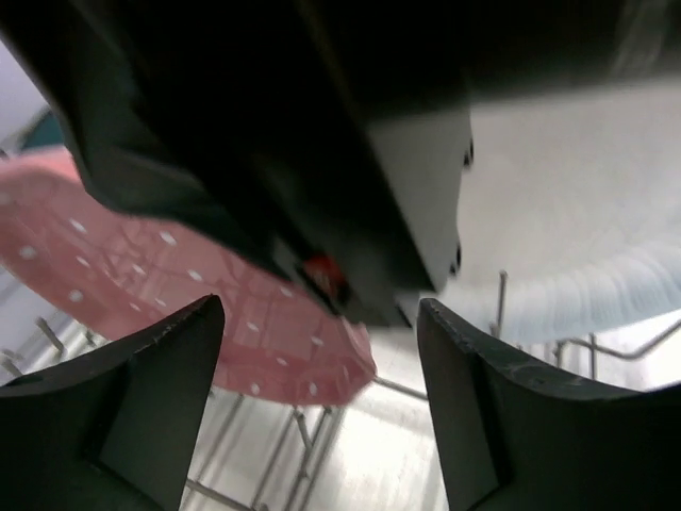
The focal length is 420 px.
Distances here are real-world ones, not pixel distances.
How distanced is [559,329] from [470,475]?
9.16 inches

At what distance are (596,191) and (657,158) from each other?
3.3cm

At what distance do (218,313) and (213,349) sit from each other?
0.046 ft

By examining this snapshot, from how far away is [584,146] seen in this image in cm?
23.9

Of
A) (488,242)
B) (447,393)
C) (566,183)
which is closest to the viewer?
(447,393)

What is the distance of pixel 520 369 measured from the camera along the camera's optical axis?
3.19 inches

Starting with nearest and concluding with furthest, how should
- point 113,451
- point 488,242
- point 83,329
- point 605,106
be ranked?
1. point 113,451
2. point 605,106
3. point 488,242
4. point 83,329

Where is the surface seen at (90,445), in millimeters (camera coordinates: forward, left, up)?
(72, 42, -32)

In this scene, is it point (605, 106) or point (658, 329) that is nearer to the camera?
point (605, 106)

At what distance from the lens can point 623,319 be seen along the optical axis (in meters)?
0.265

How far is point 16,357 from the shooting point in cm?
31.8

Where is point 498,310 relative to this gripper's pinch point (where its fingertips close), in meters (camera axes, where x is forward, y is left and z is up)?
(0.145, -0.122, -0.019)

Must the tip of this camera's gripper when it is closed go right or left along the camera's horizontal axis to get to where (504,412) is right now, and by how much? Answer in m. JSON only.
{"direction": "right", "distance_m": 0.035}

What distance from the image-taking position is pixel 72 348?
0.336 m

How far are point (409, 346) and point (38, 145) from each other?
29.8 centimetres

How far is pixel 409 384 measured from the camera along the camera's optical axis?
0.332 meters

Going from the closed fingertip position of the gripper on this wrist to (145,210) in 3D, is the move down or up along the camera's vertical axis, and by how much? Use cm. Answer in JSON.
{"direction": "up", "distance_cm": 2.8}

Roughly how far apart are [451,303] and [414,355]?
2.72 inches

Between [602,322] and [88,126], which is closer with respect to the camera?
[88,126]

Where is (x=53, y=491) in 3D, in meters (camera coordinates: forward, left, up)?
(0.067, 0.045, -0.037)

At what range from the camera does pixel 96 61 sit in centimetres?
6.6

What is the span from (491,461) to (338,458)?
24.4 cm

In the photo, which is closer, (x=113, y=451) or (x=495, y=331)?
(x=113, y=451)

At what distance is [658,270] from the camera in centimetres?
25.2

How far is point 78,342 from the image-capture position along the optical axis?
340 millimetres

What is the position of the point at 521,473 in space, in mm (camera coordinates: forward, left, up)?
(67, -30, -34)

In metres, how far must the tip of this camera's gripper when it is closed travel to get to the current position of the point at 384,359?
0.213
